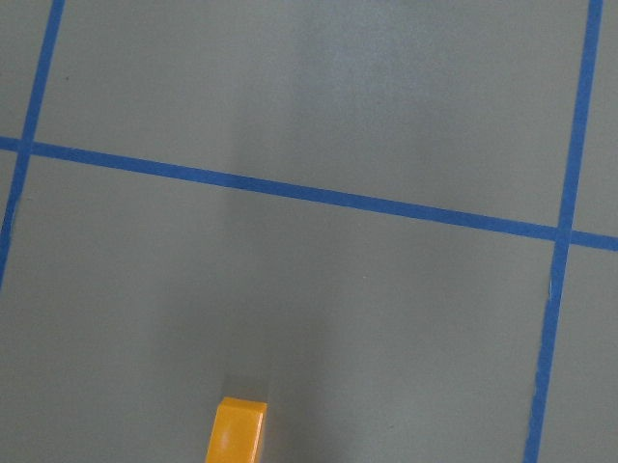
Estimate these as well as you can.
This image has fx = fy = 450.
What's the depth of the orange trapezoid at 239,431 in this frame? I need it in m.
0.292 m.
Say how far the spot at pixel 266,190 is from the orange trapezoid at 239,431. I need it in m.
0.165 m.
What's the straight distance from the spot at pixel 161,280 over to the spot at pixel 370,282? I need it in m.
0.151 m.
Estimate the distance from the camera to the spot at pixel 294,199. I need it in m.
0.326 m.
